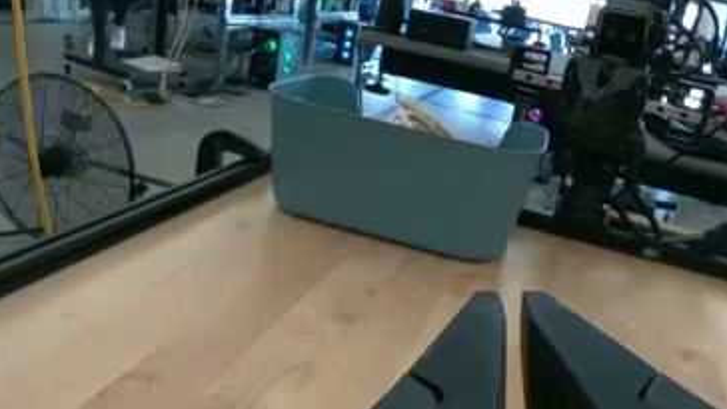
> Quick one: depth of the spot at pixel (214, 70)?
5.044 m.
> How much distance separates the camera from the spot at pixel (458, 302)?
0.541 m.
> Depth reading at the spot at pixel (652, 222)?
0.721 m.
> How far away from the viewer does the spot at pixel (136, 326) sit?
0.445 m.
> What's the depth of the spot at pixel (682, 194) in this frame?
0.956 m.
> Which is nearest the camera out of the spot at pixel (578, 244) and the spot at pixel (702, 358)?
The spot at pixel (702, 358).
> Using depth, how far is the spot at pixel (682, 194) from the spot at pixel (458, 302)?
0.596 m.
